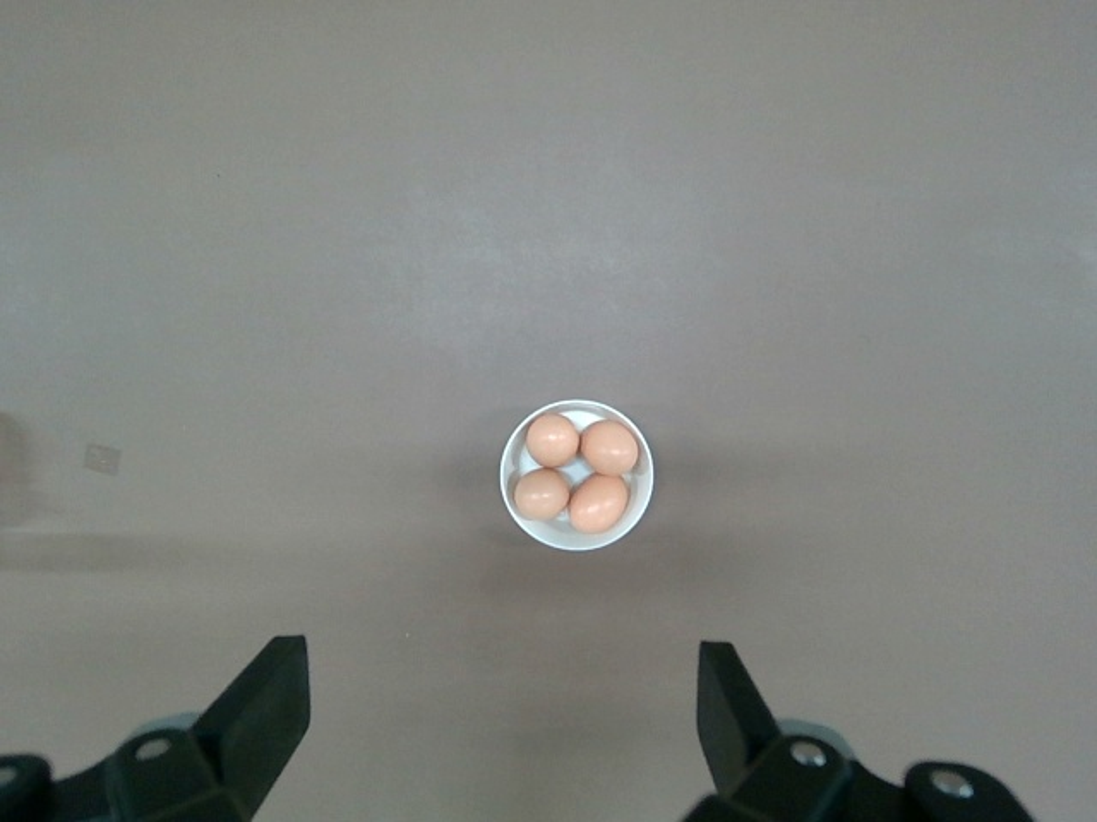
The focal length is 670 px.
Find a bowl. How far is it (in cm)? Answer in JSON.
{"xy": [585, 411], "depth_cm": 54.5}
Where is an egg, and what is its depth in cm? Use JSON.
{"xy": [600, 500], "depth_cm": 52.2}
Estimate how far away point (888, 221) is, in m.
0.541
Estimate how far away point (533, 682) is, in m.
0.586
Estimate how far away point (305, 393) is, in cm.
56.2
